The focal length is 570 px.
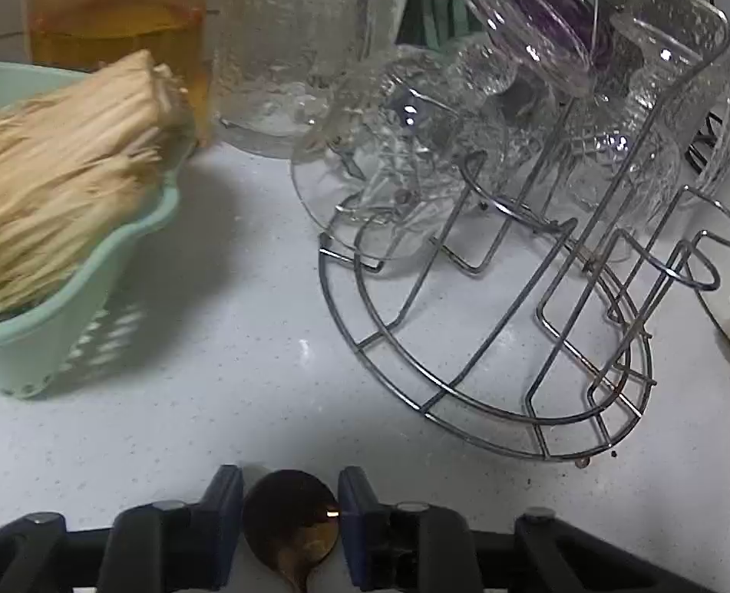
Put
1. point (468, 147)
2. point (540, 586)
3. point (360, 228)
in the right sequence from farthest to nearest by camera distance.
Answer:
point (360, 228), point (468, 147), point (540, 586)

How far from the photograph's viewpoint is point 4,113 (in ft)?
0.48

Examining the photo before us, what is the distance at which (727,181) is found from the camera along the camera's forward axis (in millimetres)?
314

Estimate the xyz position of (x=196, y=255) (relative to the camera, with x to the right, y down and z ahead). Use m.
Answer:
(-0.071, -0.018, 0.237)

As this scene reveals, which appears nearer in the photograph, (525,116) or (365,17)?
(525,116)

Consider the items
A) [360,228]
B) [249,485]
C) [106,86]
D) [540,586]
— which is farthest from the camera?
[360,228]

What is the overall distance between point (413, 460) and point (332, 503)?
0.04 m

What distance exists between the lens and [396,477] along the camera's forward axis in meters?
0.19

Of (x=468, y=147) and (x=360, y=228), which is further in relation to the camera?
(x=360, y=228)

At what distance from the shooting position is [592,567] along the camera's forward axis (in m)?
0.08

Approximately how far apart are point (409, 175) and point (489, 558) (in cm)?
13.5

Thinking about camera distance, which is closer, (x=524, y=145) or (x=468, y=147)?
(x=468, y=147)

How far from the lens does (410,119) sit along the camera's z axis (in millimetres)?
191

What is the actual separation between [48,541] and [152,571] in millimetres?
21

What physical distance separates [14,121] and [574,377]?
241 mm

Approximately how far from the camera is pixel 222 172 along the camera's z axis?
0.28m

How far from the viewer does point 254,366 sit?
20.6 centimetres

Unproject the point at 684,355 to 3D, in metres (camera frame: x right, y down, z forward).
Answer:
(0.180, 0.029, 0.286)

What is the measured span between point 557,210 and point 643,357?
8.7cm

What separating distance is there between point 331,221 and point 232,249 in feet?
0.15

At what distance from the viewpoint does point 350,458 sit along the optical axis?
19.1 cm

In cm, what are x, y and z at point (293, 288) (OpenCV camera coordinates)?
(-3.0, -0.3, 23.8)

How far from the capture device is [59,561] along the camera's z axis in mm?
78
